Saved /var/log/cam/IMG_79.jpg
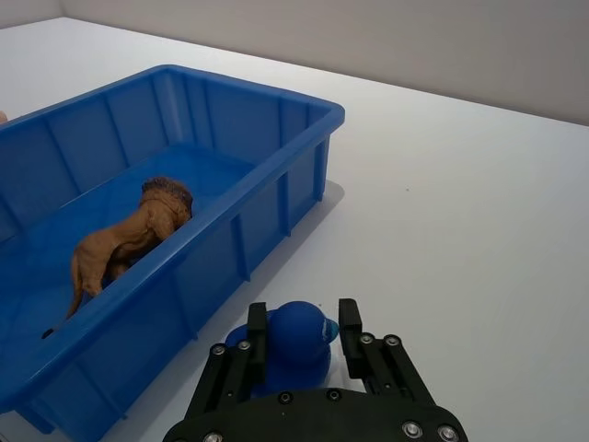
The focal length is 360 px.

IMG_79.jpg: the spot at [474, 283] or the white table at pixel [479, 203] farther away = The white table at pixel [479, 203].
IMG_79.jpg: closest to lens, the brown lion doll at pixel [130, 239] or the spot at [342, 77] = The brown lion doll at pixel [130, 239].
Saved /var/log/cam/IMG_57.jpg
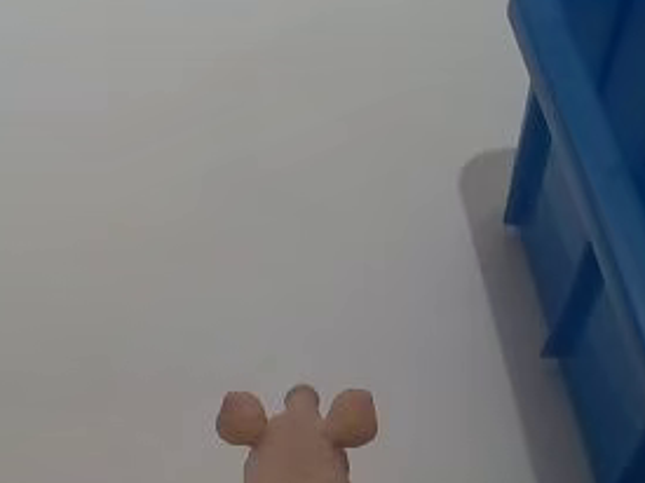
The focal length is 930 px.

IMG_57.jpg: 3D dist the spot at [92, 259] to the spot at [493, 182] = 4.6 inches.
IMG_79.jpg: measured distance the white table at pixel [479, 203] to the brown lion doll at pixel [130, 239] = 10.3 inches.
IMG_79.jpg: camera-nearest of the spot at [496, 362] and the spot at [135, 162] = The spot at [496, 362].
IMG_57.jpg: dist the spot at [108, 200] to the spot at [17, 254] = 1.2 inches.
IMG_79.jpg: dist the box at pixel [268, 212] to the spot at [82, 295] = 4.6 inches.
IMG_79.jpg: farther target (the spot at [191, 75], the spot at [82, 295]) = The spot at [191, 75].
